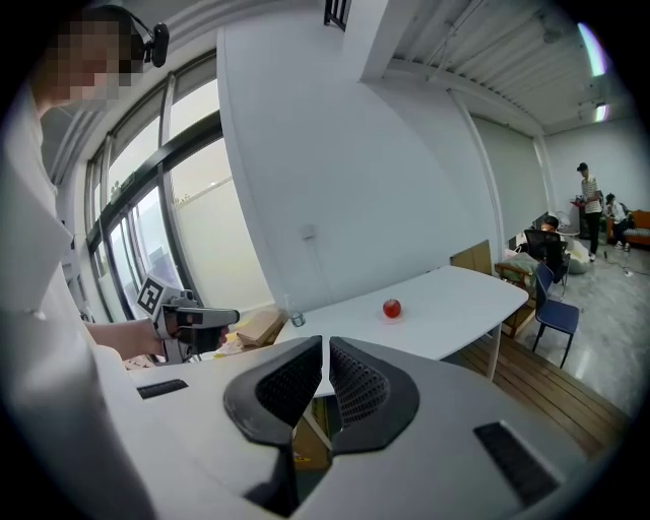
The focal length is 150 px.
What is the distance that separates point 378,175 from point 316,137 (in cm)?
49.3

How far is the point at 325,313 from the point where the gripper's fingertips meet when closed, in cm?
81.0

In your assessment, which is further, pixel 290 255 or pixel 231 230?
pixel 231 230

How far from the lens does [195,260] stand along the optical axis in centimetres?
117.7

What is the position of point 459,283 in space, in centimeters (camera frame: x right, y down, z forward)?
(66.9, 12.2, 64.0)

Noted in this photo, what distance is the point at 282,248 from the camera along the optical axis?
95.7 cm

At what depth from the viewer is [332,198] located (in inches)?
37.15

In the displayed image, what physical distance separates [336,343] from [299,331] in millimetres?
749

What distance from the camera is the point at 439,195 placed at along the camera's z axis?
100.2 cm

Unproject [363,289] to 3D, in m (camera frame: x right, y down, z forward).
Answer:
(0.242, 0.207, 1.040)

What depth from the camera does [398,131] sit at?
908 mm

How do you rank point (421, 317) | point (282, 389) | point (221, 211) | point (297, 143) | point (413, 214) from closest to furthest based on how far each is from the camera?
point (282, 389) → point (421, 317) → point (297, 143) → point (413, 214) → point (221, 211)

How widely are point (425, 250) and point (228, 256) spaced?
5.224 ft

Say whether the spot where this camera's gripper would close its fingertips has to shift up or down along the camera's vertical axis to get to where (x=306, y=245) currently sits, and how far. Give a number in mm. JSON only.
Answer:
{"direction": "up", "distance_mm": 147}

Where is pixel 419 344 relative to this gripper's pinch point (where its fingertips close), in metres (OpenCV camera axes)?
(0.308, 0.226, 0.318)

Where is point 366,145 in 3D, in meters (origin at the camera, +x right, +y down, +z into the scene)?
(0.263, -0.794, 0.909)

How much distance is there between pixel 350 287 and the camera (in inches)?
40.59

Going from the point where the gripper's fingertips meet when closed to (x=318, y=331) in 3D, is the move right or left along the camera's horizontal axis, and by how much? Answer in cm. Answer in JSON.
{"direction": "left", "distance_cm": 4.0}

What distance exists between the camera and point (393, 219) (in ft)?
3.267

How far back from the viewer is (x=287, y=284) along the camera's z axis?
3.252ft

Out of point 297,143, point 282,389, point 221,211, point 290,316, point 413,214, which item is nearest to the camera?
point 282,389

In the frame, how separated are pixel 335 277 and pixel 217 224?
109.5 centimetres

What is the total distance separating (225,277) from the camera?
120.8 cm

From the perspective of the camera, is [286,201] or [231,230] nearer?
[286,201]

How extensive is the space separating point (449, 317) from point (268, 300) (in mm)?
1237

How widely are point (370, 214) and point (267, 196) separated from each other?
26.65 inches

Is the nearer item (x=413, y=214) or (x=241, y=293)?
(x=413, y=214)
